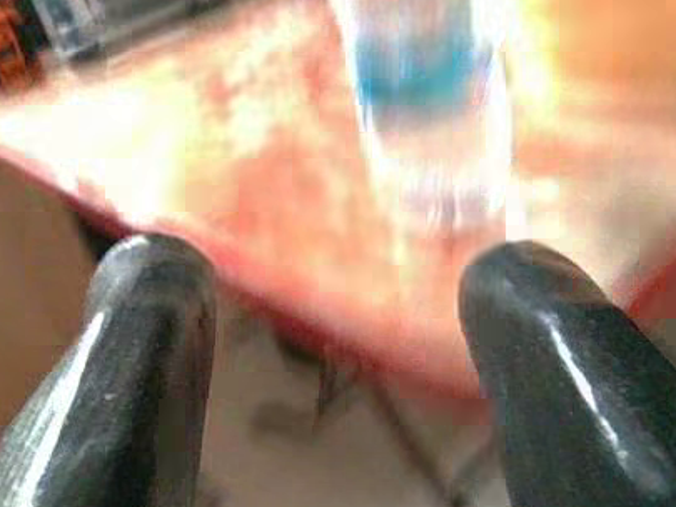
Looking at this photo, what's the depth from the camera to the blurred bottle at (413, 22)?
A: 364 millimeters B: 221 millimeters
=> B
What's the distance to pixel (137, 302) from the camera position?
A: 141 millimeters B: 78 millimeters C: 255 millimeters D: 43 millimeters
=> B
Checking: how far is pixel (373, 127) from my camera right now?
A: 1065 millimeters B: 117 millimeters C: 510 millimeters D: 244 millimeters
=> D
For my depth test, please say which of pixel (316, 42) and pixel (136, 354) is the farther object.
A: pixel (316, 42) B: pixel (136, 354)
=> A
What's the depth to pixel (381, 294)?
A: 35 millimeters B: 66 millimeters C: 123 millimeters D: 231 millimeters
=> D
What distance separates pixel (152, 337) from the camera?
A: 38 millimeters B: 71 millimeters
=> B
